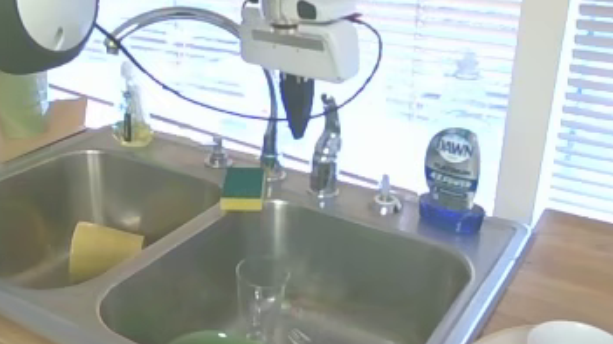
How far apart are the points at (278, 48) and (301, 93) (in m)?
0.07
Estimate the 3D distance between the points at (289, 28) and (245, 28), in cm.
10.1
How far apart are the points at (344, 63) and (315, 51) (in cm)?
4.4
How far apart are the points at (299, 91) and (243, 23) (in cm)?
13.1
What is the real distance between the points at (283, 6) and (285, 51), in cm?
7.3
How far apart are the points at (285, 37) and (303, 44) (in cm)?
3.4
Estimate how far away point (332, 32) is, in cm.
83.4
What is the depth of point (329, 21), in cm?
83.3
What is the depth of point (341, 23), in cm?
84.9
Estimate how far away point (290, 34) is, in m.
0.89
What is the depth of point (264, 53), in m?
0.95
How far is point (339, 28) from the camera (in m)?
0.84
